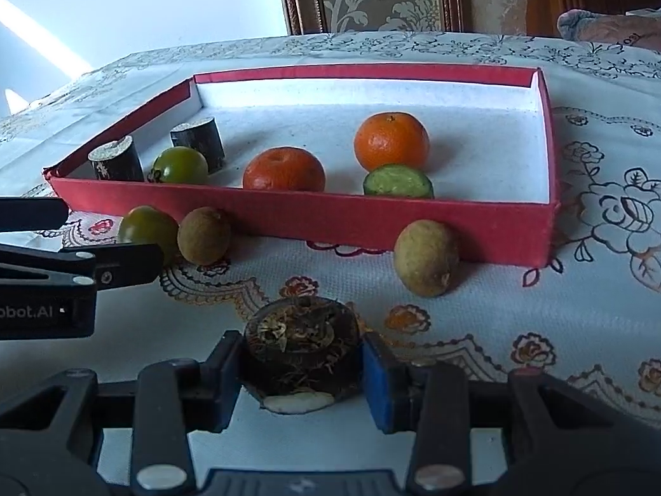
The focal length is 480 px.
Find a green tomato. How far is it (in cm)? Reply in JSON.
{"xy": [182, 166], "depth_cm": 28.4}
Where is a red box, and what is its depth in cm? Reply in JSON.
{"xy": [485, 117], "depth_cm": 32.0}
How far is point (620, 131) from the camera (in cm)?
27.8
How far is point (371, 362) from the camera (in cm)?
11.7
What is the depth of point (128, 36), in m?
0.93
